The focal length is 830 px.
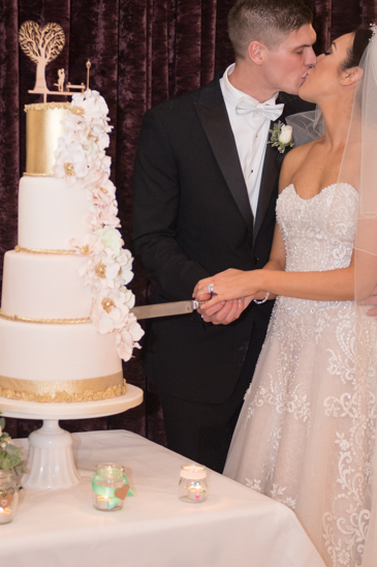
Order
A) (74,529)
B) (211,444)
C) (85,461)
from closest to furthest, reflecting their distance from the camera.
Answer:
(74,529), (85,461), (211,444)

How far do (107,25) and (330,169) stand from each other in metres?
1.22

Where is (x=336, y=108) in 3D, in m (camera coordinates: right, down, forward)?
(0.45, -0.53, 2.53)

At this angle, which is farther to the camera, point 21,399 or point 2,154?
point 2,154

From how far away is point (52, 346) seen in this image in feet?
6.07

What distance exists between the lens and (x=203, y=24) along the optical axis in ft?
11.2

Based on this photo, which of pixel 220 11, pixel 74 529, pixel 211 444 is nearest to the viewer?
pixel 74 529

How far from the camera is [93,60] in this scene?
3.23 m

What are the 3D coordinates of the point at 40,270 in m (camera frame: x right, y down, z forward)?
(-0.33, -0.03, 1.87)

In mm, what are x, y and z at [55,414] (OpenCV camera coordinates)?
(-290, 285, 1809)

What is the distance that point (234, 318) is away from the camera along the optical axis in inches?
99.4

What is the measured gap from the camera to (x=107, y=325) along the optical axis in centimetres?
187

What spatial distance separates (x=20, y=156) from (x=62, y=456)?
1555 mm

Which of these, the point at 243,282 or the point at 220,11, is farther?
the point at 220,11

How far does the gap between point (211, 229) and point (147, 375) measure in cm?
58

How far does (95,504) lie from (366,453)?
823 millimetres

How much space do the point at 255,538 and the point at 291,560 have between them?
0.31 ft

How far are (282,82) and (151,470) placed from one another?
142cm

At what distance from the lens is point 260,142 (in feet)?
9.21

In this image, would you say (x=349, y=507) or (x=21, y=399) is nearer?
(x=21, y=399)

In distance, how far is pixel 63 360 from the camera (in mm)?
1855

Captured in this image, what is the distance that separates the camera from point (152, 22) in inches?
130

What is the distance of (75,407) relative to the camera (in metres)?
1.81
